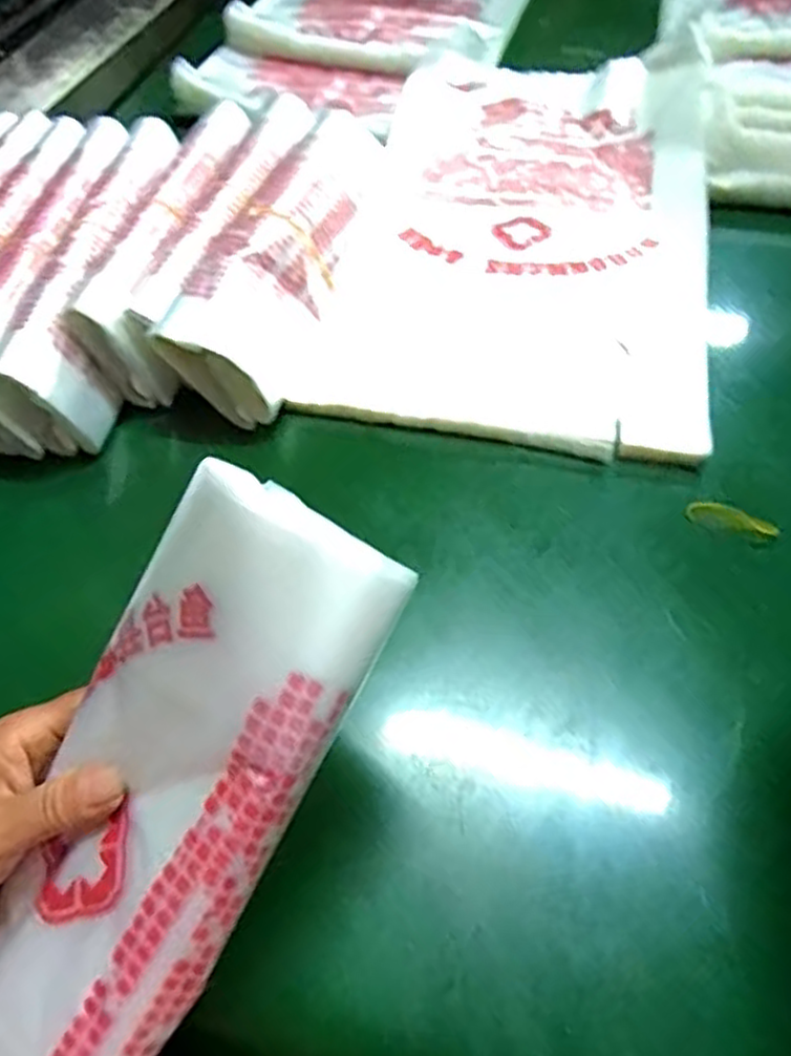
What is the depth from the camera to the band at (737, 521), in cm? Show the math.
Opposite edges: (685, 508), (780, 534)
True size parallel to the image plane ~ 6.3 cm
Size in the image = sqrt((780 - 685)**2 + (534 - 508)**2) = 98 px
Focal length ~ 760 px
Distance = focal length * true size / size in the image = 760 * 6.3 / 98 = 48.9 cm
